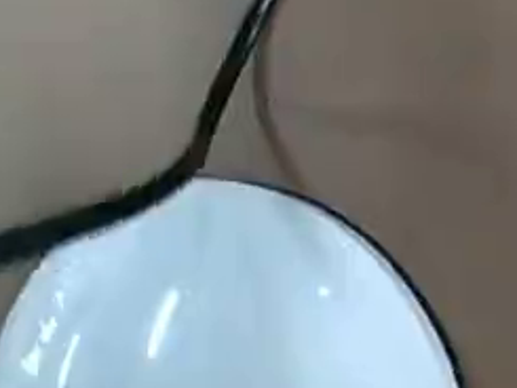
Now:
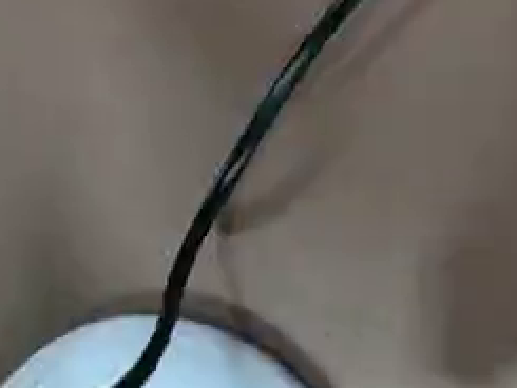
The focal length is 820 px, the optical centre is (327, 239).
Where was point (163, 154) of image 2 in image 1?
[182, 3]
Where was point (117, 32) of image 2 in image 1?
out of view
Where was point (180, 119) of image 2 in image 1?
out of view
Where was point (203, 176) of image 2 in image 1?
[228, 19]
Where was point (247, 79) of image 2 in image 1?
out of view
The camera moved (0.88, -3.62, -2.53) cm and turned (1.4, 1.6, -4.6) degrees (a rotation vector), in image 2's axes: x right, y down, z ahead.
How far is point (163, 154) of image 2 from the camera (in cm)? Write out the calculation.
Same point in image 1: (182, 3)
Lens distortion: small
Without the rotation = (182, 3) rotated by (-1.4, -1.6, 4.6) degrees = (178, 12)
Shift in y = 12 − 154 = -142 px
Pixels from centre = 12 − 239 = -227 px
Depth = (focal length × move down − pixels from centre × move ahead) / shift = (820 × (-3.62) − (-227) × (-2.53)) / (-142) = (-2968.4 − 574.31) / (-142) = -3542.71 / (-142) = 24.9 cm
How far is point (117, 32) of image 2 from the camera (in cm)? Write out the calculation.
Same point in image 1: out of view, so can't triangulate
Depth by eye ≈ 26.2 cm
